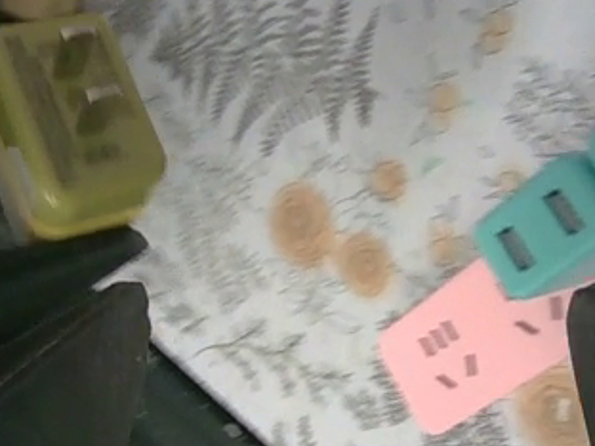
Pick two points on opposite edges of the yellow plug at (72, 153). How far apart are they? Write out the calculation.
Physical span ≈ 4.4 cm
Edges: (42, 22), (91, 231)
Span in pixels = √((91 − 42)² + (231 − 22)²) = 215 px
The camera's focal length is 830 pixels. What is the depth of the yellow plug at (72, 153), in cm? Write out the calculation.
Distance = focal length × physical span ÷ span in pixels = 830 × 4.4 ÷ 215 = 17.0 cm
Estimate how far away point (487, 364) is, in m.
0.288
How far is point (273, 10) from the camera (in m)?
0.380
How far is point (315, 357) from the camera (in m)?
0.384
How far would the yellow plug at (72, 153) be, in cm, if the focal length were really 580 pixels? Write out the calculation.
Distance = focal length × physical span ÷ span in pixels = 580 × 4.4 ÷ 215 = 11.9 cm
